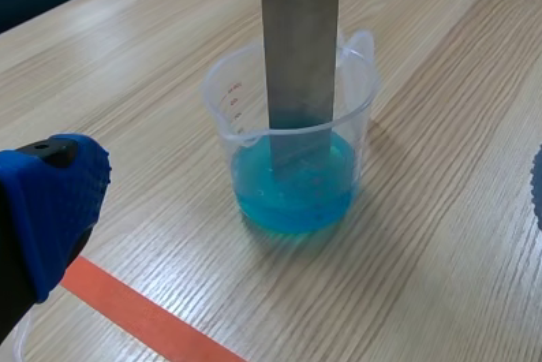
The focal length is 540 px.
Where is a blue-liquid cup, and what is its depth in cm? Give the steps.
Position in the image: (299, 198)
Endpoints: (223, 144), (367, 128)
Size in the image = √((367 - 223)² + (144 - 128)²) = 145 px
True size ≈ 7.7 cm
Depth = focal length × true size / size in the image = 540 × 7.7 / 145 = 28.7 cm
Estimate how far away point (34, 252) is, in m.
0.088
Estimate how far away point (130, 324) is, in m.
0.272
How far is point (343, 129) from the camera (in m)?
0.270
